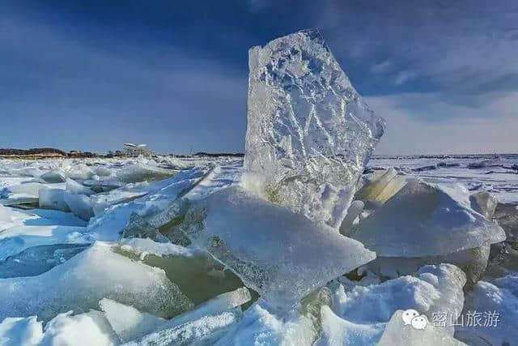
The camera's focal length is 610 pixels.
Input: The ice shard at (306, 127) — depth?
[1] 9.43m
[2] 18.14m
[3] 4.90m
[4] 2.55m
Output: 4
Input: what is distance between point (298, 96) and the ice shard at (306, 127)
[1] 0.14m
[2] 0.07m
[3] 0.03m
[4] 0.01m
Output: 1
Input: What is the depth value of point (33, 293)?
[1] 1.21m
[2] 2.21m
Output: 2
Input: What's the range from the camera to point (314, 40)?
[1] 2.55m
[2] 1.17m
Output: 1
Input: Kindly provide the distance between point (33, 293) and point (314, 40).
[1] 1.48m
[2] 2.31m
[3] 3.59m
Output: 1
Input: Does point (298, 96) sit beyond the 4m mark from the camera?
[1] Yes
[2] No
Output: 2
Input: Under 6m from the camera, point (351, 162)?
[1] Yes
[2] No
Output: 1
